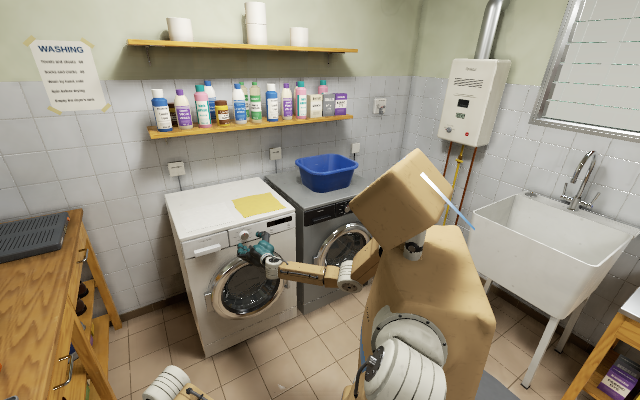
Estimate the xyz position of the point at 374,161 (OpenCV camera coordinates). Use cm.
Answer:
(49.0, -34.6, 262.1)

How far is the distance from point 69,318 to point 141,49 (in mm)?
1240

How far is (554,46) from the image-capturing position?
1.623 meters

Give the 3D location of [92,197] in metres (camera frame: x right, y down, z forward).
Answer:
(-1.231, -0.014, 1.579)

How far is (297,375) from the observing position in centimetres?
163.9

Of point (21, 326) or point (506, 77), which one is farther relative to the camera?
point (506, 77)

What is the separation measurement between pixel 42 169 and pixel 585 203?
2.827m

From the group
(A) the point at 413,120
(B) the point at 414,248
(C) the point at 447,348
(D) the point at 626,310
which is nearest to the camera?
(C) the point at 447,348

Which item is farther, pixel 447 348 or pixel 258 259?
pixel 258 259

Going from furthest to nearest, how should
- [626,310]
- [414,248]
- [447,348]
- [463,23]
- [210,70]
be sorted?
[463,23] > [210,70] > [626,310] > [414,248] > [447,348]

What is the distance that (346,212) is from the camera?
179.2cm

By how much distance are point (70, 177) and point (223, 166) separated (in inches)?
30.41

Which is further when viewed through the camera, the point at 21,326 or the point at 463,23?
the point at 463,23

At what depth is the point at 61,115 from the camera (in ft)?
4.544

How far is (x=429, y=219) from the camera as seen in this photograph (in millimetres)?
495

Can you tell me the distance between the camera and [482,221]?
61.68 inches

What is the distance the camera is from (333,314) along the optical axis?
2.033m

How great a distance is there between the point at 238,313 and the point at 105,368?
709mm

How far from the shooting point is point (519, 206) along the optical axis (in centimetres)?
184.1

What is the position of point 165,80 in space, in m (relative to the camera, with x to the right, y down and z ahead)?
(-0.821, -0.635, 1.551)

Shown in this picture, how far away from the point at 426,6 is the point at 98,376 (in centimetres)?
299.6

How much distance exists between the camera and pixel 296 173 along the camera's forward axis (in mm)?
2107

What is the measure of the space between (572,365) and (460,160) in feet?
4.657
